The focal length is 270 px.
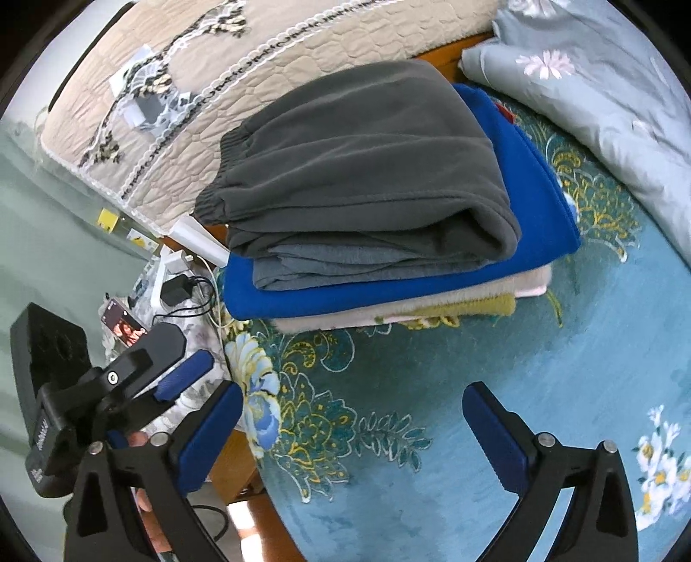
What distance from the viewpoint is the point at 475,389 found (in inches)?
3.76

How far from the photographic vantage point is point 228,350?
46.0 centimetres

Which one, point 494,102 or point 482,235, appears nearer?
point 482,235

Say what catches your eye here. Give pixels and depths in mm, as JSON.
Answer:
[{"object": "grey trousers", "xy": [359, 173], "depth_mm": 150}, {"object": "blue garment", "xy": [536, 208], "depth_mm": 150}]

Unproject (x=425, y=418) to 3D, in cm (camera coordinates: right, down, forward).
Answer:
(8.8, 13.4, 27.6)

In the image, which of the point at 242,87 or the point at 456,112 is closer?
the point at 456,112

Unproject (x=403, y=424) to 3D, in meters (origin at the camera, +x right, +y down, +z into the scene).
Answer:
(0.064, 0.144, 0.285)

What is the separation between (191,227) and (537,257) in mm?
594

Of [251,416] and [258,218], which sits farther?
[251,416]

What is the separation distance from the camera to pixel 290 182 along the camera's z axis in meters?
0.163

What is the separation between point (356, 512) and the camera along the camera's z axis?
0.862 ft

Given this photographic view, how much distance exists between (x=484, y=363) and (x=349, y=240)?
0.676ft

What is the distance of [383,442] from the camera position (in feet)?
0.941

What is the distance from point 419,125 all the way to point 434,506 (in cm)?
37.7

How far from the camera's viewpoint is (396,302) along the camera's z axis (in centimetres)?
22.9

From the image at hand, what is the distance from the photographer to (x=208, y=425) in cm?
7.8

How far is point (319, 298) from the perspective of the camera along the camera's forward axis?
0.245m

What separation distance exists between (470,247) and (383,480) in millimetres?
282
